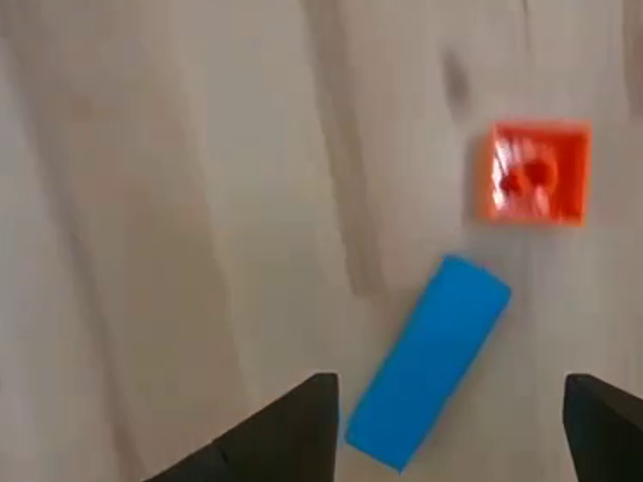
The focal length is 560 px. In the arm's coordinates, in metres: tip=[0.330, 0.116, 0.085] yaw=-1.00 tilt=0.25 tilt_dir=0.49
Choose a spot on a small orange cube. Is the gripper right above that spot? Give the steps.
Small orange cube: at (533, 174)
Spot straight below the gripper: (430, 331)
Offset right in the picture ~ 0.034 m
Offset up in the picture ~ 0.052 m
Picture right, in the arm's axes = (cos(yaw), sin(yaw)) = (cos(-1.00), sin(-1.00)) = (0.540, -0.841)
Picture up, in the arm's axes = (-sin(yaw), cos(yaw)) = (0.841, 0.540)
Move = offset right * picture right + offset up * picture up = 0.034 * (0.540, -0.841) + 0.052 * (0.841, 0.540) = (0.062, -0.001) m
Target = tip + move = (0.330, 0.116) + (0.062, -0.001) = (0.392, 0.115) m
Length of the move = sqrt(0.062**2 + (-0.001)**2) = 0.062 m
Lined up (within 0.02 m)? 0.062 >= 0.02, so no
